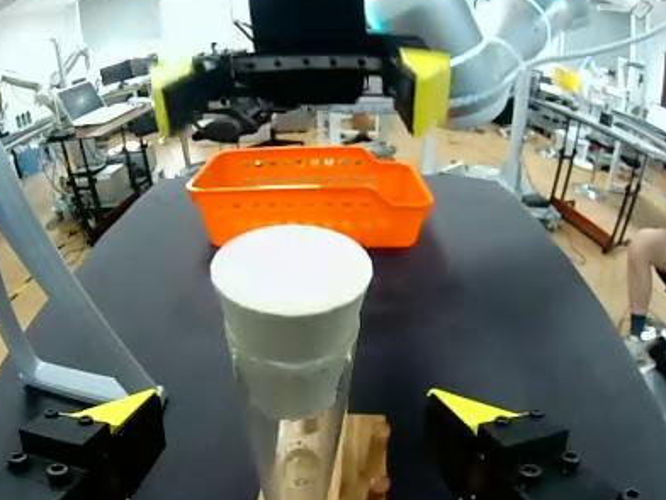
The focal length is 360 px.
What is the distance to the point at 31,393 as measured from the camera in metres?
0.234

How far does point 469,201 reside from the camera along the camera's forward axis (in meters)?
0.574

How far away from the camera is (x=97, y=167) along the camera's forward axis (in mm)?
2210

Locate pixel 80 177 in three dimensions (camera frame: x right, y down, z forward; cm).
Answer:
(-163.7, -50.0, 191.6)

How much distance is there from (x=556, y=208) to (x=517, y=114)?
0.734m

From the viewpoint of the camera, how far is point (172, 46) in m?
4.428

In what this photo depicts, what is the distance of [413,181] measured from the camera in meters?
0.485

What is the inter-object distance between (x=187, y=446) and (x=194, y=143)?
354.6 cm

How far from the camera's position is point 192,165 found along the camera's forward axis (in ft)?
6.566

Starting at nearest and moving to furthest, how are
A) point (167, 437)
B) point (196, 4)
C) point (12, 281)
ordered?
1. point (167, 437)
2. point (12, 281)
3. point (196, 4)

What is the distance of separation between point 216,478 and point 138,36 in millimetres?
6108

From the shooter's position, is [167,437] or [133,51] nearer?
[167,437]

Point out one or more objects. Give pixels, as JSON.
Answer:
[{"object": "white stopper", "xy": [291, 306]}, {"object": "test tube", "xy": [291, 460]}]

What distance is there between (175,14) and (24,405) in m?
5.725

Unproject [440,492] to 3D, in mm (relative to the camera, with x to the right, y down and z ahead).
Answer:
(79, 164, 199)

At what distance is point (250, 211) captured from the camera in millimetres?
412

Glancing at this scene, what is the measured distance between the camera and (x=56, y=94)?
1.457 meters
